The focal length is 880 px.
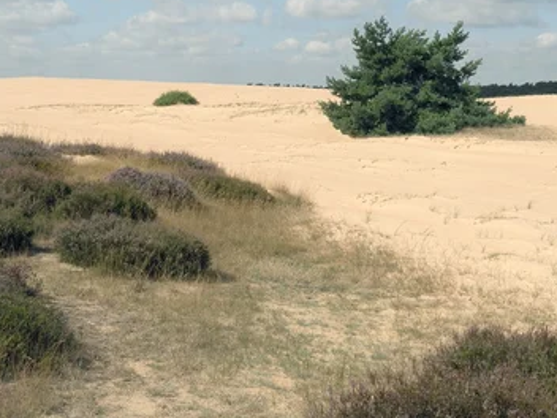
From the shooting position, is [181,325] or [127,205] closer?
[181,325]

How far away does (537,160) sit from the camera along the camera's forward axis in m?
20.1

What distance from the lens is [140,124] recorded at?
94.9 feet

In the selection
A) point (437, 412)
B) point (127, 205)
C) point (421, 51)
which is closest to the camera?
point (437, 412)

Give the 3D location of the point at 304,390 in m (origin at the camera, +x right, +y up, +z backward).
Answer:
(0.16, -1.11, -5.43)

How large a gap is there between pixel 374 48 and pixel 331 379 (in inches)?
797

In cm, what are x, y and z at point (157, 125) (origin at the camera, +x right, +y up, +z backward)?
(-388, 267, -2847)

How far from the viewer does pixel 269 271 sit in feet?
30.6

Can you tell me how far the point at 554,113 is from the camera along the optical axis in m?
35.2

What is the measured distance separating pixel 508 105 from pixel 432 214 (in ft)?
93.4

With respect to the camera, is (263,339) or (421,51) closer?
(263,339)

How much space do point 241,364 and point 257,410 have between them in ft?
2.84

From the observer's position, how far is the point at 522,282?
358 inches

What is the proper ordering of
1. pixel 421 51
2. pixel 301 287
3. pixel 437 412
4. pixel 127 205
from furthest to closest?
pixel 421 51, pixel 127 205, pixel 301 287, pixel 437 412

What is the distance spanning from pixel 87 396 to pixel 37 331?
78 centimetres

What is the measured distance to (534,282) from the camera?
9058 millimetres

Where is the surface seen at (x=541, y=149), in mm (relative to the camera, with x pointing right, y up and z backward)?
(6515, 1467, -21672)

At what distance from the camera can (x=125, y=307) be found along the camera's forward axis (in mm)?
7282

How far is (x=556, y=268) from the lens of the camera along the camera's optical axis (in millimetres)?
9539

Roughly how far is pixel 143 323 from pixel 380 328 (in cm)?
194

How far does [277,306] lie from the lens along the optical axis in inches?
309

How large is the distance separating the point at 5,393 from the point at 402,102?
19.9 metres

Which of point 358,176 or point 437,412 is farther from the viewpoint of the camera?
point 358,176
